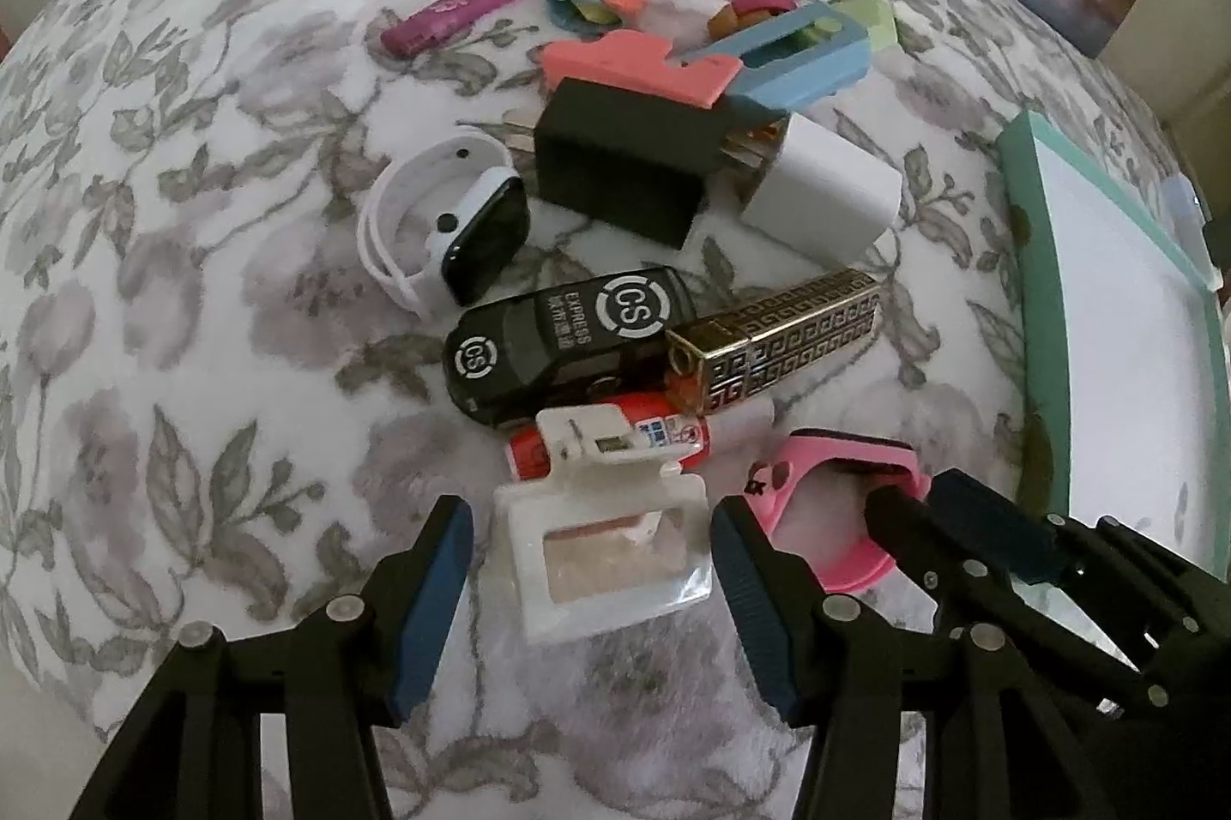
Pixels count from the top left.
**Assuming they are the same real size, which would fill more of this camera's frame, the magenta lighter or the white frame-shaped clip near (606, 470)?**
the white frame-shaped clip

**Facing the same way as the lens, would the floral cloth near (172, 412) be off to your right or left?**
left

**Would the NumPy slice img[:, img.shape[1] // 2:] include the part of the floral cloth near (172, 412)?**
no

